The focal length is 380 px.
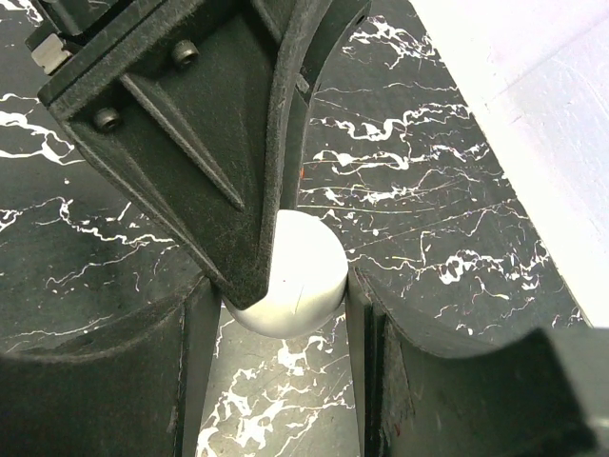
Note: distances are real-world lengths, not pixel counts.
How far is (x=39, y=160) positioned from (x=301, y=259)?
0.220m

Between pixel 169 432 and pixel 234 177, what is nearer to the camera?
pixel 169 432

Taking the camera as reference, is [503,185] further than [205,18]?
Yes

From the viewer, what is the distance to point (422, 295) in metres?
0.355

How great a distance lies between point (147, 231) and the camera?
26.5 centimetres

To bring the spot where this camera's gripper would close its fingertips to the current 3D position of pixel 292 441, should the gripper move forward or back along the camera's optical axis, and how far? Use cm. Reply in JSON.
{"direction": "forward", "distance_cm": 10.6}

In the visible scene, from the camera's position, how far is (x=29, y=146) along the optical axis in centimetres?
25.1

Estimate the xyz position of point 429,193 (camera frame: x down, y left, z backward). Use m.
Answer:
(-0.042, -0.138, -0.414)

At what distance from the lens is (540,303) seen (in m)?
0.431

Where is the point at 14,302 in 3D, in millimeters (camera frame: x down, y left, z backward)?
(41, 170, -217)

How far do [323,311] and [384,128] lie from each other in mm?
329

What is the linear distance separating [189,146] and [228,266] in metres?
0.040

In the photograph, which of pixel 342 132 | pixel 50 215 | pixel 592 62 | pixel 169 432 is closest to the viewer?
pixel 169 432

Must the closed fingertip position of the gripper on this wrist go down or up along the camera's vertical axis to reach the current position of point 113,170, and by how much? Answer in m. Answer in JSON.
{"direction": "up", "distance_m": 0.034}

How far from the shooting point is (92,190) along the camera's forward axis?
259mm

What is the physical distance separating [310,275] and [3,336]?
192mm

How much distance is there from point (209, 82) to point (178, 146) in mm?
20

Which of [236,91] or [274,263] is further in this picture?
[274,263]

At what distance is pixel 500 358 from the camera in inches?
1.70

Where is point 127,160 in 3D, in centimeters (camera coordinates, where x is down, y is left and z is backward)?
(-2.0, 5.0, -10.5)

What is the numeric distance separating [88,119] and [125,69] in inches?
0.69

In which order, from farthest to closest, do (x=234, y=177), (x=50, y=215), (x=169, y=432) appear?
1. (x=50, y=215)
2. (x=234, y=177)
3. (x=169, y=432)

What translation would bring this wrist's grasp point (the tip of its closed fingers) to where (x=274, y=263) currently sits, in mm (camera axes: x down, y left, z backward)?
(-6, 3, 16)

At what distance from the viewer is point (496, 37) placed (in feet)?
1.652

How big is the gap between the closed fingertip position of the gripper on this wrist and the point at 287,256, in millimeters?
17

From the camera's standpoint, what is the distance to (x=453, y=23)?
544 millimetres

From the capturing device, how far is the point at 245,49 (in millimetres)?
103
